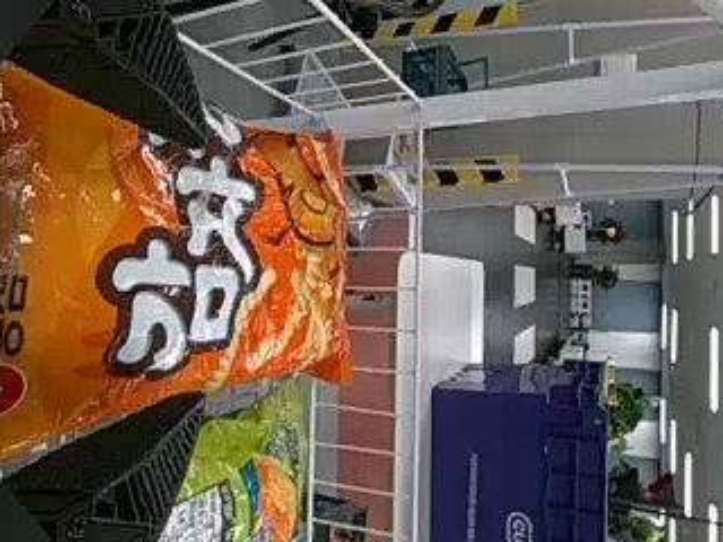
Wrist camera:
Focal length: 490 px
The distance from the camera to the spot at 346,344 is 0.33 m.
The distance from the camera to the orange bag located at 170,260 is 0.19 m.
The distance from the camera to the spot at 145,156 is 0.19 m.
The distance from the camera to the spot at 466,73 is 1.87 m.
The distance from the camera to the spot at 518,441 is 0.88 m.
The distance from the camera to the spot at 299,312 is 0.26 m.
